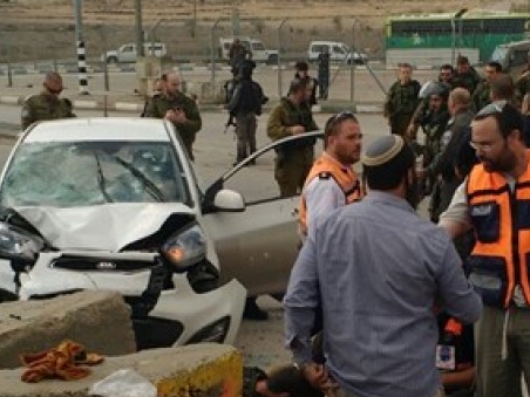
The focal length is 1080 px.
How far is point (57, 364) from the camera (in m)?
3.96
